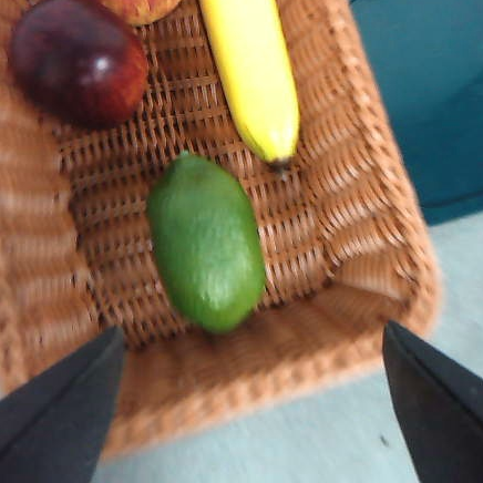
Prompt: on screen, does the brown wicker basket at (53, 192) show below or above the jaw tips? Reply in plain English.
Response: The brown wicker basket at (53, 192) appears above the jaw tips in the picture.

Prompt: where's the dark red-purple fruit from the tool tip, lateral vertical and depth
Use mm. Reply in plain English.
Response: 80 mm left, 57 mm up and 130 mm forward to get there.

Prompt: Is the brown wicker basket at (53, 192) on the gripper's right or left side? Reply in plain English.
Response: Should be left.

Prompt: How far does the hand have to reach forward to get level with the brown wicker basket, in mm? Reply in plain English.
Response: 145 mm or so.

